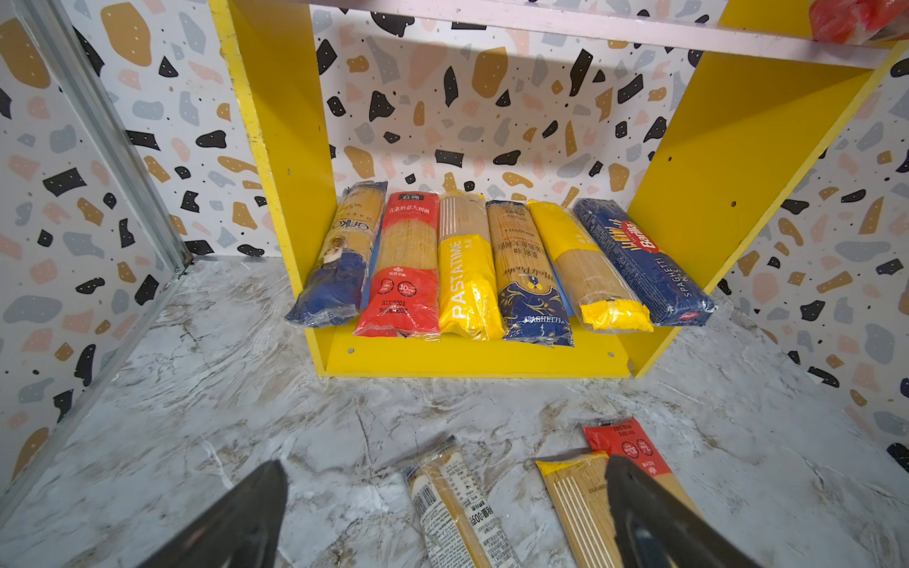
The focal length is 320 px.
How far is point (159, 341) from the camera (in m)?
0.481
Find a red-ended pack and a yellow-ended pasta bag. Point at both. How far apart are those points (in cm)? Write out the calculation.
Red-ended pack: pixel (402, 310), depth: about 32.8 cm
Yellow-ended pasta bag: pixel (468, 302), depth: about 34.4 cm
Offset across the image: about 6.9 cm
Depth offset = 34.4 - 32.8 = 1.6 cm
Distance = sqrt(offset across the image^2 + depth offset^2) = sqrt(6.9^2 + 1.6^2) = 7.1 cm
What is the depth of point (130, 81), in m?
0.459
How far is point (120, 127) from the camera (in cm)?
48.7
